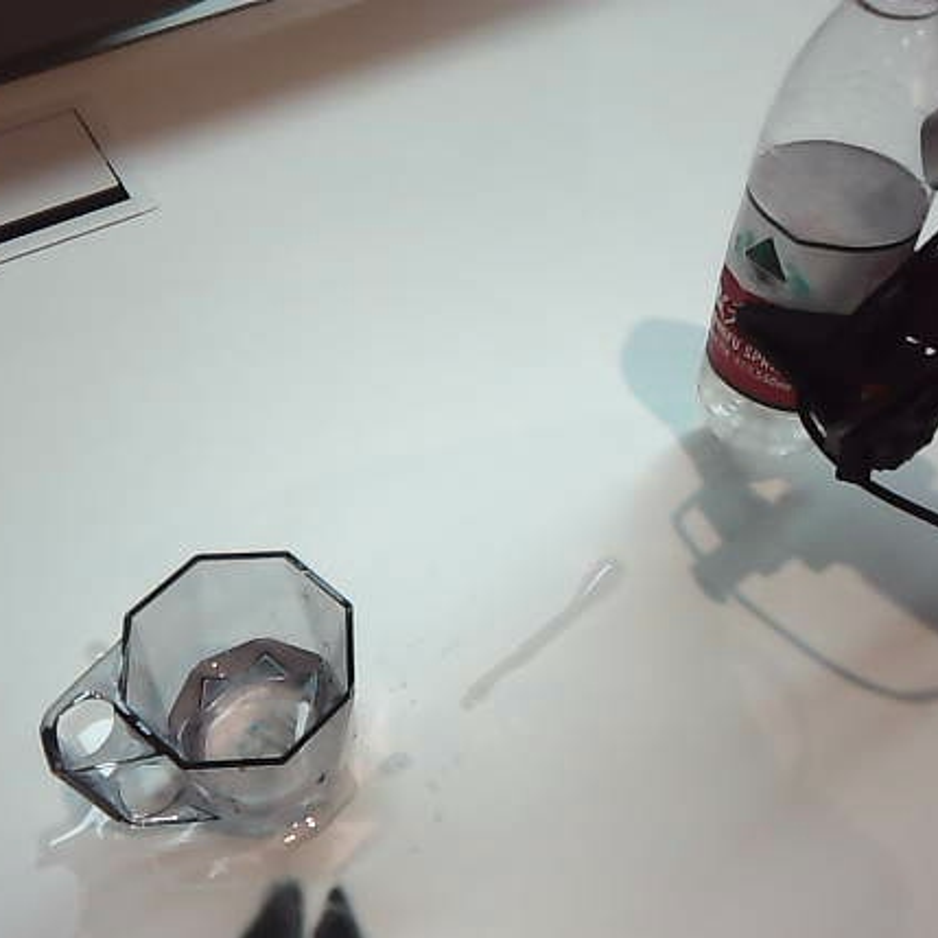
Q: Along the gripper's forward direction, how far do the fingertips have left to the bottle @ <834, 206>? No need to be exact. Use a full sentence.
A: Moving straight along its axis, the tool tip reaches the level of the bottle @ <834, 206> after 12 in.
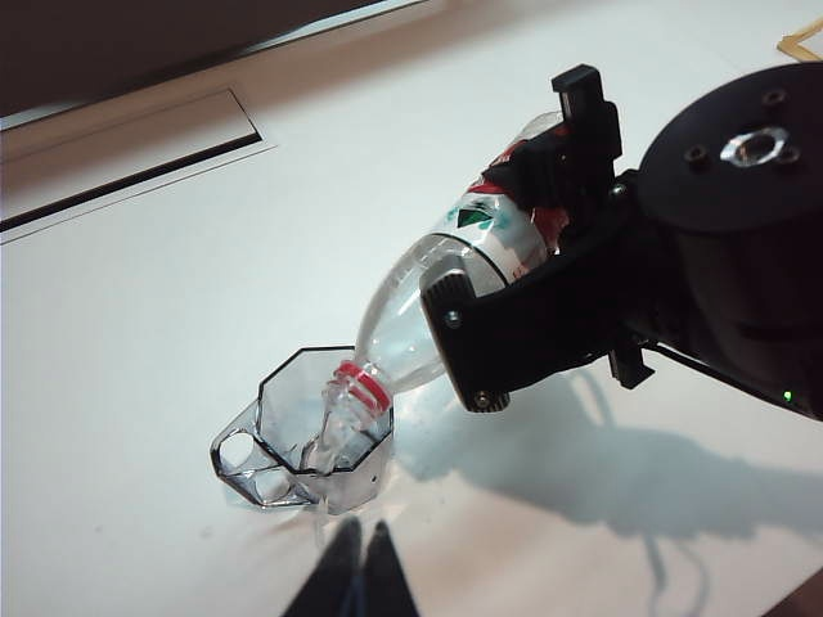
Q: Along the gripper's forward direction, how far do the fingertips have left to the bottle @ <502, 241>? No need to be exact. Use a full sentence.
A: Moving straight along its axis, the tool tip reaches the level of the bottle @ <502, 241> after 7 in.
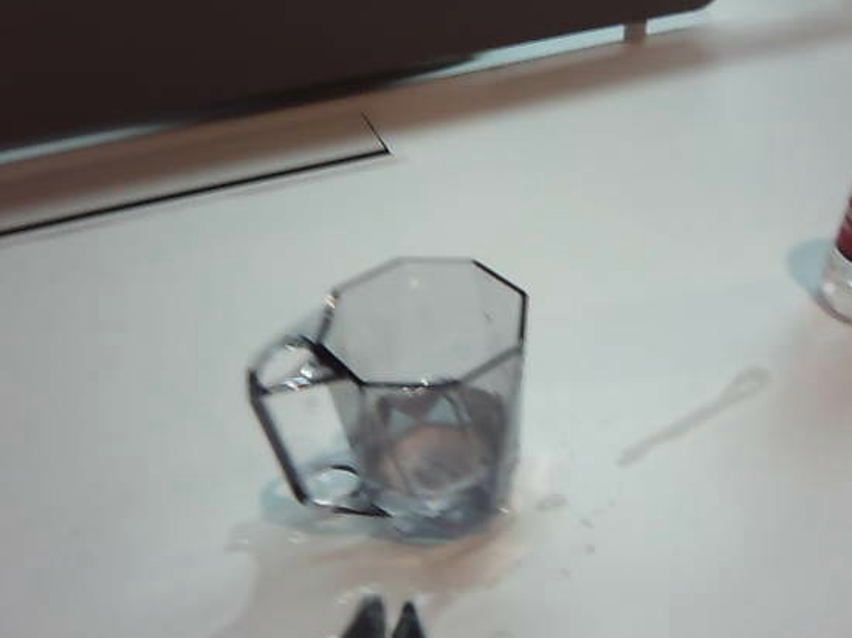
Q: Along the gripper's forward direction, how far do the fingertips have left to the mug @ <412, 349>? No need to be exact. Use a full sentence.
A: Moving straight along its axis, the tool tip reaches the level of the mug @ <412, 349> after 8 in.
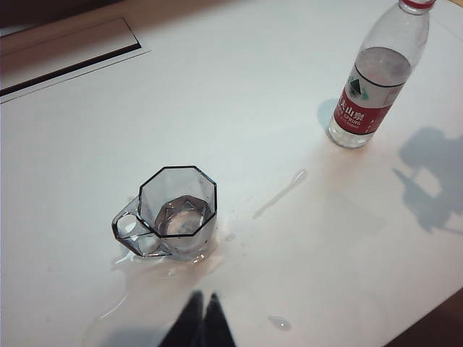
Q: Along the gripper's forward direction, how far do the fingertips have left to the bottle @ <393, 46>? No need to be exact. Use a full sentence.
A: Moving straight along its axis, the tool tip reaches the level of the bottle @ <393, 46> after 12 in.
